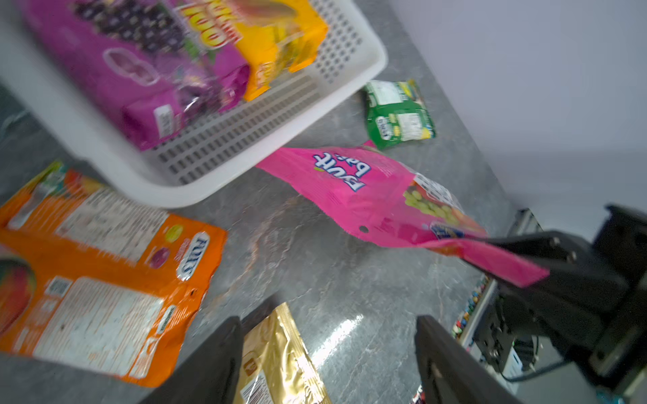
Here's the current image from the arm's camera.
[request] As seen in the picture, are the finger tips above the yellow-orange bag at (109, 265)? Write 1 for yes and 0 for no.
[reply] 0.
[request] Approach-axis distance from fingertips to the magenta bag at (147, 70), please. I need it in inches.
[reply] 6.9 inches.
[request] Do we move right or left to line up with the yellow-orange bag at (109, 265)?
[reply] Confirmed: left.
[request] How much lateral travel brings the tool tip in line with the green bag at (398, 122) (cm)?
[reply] Probably 13.8 centimetres right.
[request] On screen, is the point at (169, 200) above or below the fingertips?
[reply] In the photo, the point at (169, 200) is above the fingertips.
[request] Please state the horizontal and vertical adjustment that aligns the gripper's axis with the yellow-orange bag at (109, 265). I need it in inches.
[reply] Shift 7.1 inches left and 1.7 inches down.
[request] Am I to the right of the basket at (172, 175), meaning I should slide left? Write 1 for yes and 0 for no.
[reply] 1
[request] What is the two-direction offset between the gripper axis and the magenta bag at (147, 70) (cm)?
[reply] You'd move 16.5 centimetres left and 9.3 centimetres up.
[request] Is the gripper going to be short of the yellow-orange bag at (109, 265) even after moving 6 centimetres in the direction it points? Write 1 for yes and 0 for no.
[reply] 1
